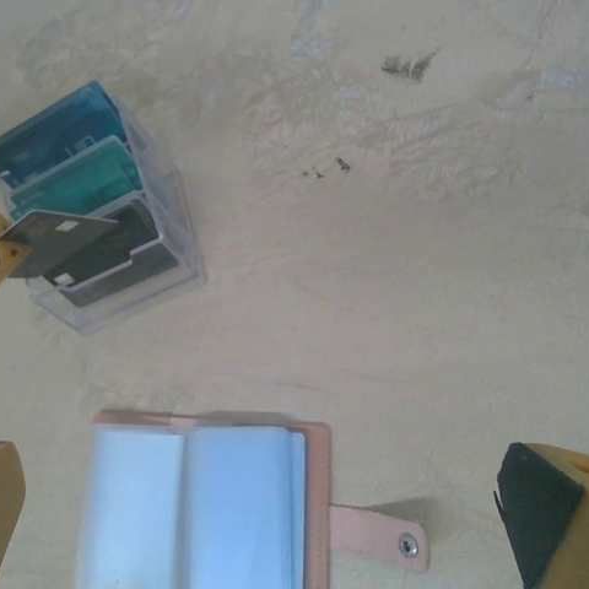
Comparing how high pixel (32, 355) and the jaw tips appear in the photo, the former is higher.
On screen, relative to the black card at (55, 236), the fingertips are lower.
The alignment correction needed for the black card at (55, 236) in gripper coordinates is 11.7 centimetres left and 2.1 centimetres down.
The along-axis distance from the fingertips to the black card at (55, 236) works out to 18.5 centimetres.
